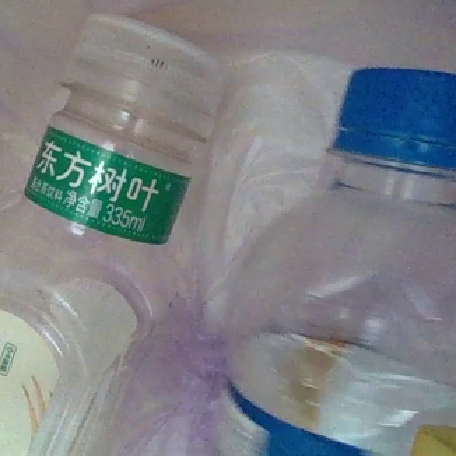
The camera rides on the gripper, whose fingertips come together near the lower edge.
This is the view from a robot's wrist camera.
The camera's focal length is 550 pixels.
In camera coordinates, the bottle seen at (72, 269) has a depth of 139 mm.
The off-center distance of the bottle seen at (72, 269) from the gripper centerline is 26 mm left.
